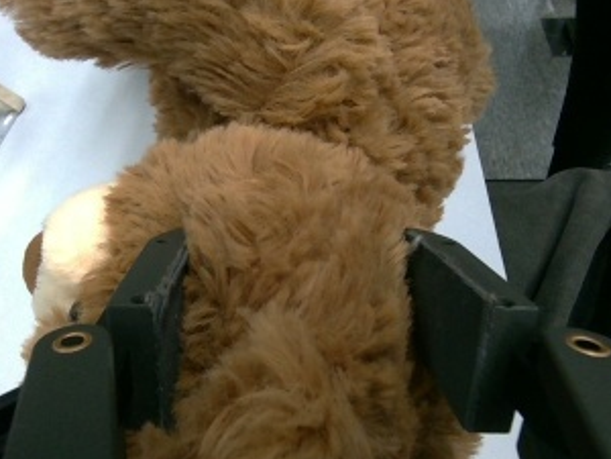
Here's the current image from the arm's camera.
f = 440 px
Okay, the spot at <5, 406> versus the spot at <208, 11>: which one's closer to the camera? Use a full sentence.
Comparing the spot at <5, 406> and the spot at <208, 11>, the smaller distance from the camera belongs to the spot at <5, 406>.
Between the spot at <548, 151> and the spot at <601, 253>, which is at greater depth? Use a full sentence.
Between the spot at <601, 253> and the spot at <548, 151>, the one that lies farther from the camera is the spot at <548, 151>.
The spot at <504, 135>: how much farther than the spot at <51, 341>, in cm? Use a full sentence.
Relative to the camera, the spot at <504, 135> is deeper than the spot at <51, 341> by 104.6 centimetres.
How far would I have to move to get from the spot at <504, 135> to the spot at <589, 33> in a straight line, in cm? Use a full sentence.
The spot at <589, 33> lies at a distance from the spot at <504, 135> of about 77.1 centimetres.
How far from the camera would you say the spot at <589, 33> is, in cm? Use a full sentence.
In this image, the depth of the spot at <589, 33> is roughly 38.0 centimetres.
